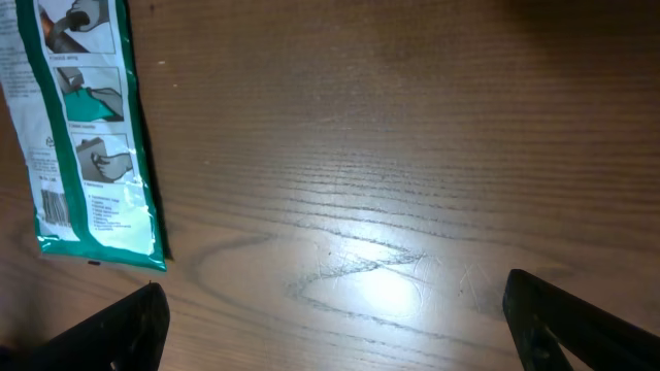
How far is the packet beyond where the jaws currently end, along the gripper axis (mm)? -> 175
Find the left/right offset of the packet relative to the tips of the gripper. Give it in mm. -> 186 left
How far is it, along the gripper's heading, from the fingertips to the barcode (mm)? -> 181
